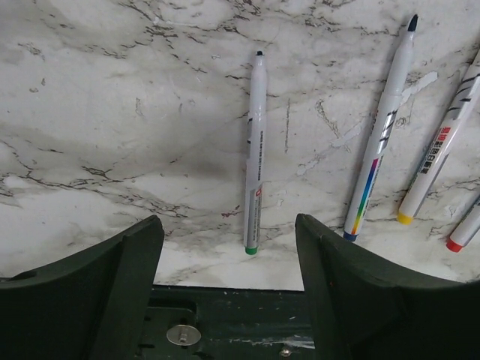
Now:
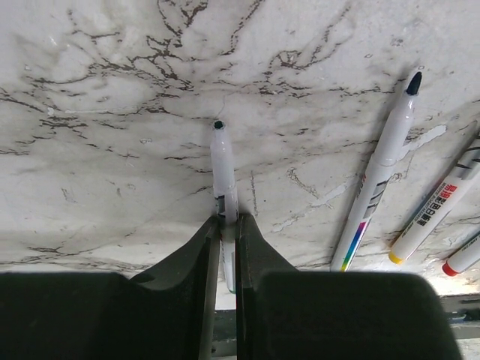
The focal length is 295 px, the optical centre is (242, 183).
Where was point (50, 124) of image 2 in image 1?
[152, 31]
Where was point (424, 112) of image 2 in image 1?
[420, 58]
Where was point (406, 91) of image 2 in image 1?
[407, 30]
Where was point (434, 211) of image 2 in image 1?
[434, 155]
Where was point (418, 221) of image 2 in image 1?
[422, 171]
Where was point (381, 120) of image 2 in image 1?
[389, 60]
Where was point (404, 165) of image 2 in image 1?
[407, 109]
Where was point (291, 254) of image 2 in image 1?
[309, 208]
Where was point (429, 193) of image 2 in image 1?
[428, 144]
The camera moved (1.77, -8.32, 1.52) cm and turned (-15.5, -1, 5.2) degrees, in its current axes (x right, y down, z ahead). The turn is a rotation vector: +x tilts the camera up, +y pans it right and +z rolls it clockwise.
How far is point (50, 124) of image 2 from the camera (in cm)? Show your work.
Match in image 1: (152, 31)
Lens distortion: small
Without the rotation = (152, 31) rotated by (15.5, 1, -5.2) degrees = (120, -77)
Disparity in y = -77 - 124 = -201 px
Pixels from centre = -77 - 183 = -260 px
Depth = (focal length * move down - pixels from centre * move ahead) / disparity = (295 * (-8.32) - (-260) * 1.52) / (-201) = (-2454.4 - (-395.2)) / (-201) = -2059.2 / (-201) = 10.2 cm
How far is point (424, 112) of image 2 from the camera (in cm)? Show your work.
Match in image 1: (420, 58)
Lens distortion: small
Without the rotation = (420, 58) rotated by (15.5, 1, -5.2) degrees = (443, -74)
Disparity in y = -74 - 112 = -186 px
Pixels from centre = -74 - 183 = -257 px
Depth = (focal length * move down - pixels from centre * move ahead) / disparity = (295 * (-8.32) - (-257) * 1.52) / (-186) = (-2454.4 - (-390.64)) / (-186) = -2063.76 / (-186) = 11.1 cm
